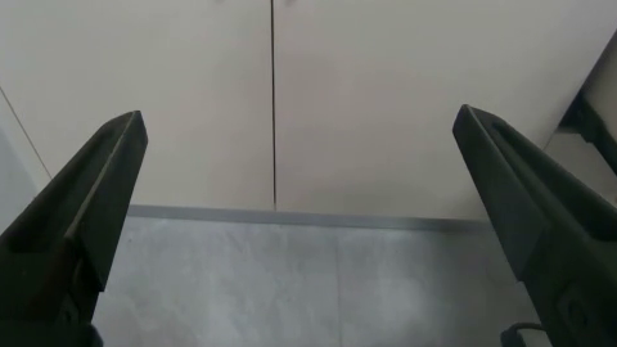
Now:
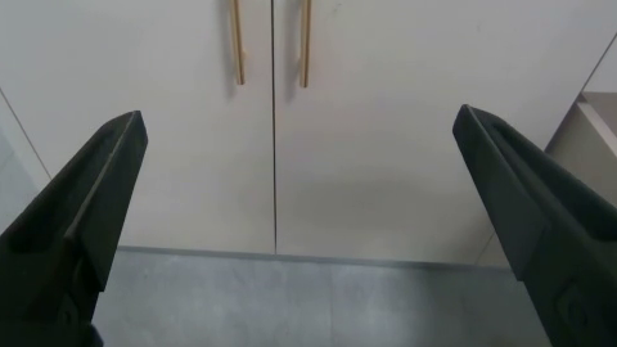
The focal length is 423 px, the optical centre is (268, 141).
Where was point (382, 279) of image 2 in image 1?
[394, 242]
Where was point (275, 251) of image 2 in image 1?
[275, 207]
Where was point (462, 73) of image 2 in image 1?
out of view
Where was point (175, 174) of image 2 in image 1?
[158, 107]
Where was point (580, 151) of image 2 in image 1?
out of view
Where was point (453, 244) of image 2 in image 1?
[476, 196]
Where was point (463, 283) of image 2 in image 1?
[484, 247]
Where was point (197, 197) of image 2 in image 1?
[184, 138]
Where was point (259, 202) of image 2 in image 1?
[255, 144]
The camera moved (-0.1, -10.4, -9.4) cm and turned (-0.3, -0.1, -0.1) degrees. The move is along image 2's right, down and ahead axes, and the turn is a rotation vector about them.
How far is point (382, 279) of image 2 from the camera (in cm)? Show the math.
Match in image 1: (394, 242)
Lens distortion: small
Corrected for the turn = (394, 242) rotated by (0.3, 0.1, 0.1) degrees = (394, 240)
Shift in y = 240 − 279 = -39 px
Pixels from centre = 240 − 141 = 99 px
Depth = (focal length × move down − pixels from centre × move ahead) ÷ shift = (423 × (-10.4) − 99 × (-9.4)) ÷ (-39) = (-4399.2 − (-930.6)) ÷ (-39) = -3468.6 ÷ (-39) = 88.9 cm
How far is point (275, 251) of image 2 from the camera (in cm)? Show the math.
Match in image 1: (275, 207)
Lens distortion: small
Corrected for the turn = (275, 207) rotated by (0.3, 0.1, 0.1) degrees = (276, 205)
Shift in y = 205 − 251 = -46 px
Pixels from centre = 205 − 141 = 64 px
Depth = (focal length × move down − pixels from centre × move ahead) ÷ shift = (423 × (-10.4) − 64 × (-9.4)) ÷ (-46) = (-4399.2 − (-601.6)) ÷ (-46) = -3797.6 ÷ (-46) = 82.6 cm
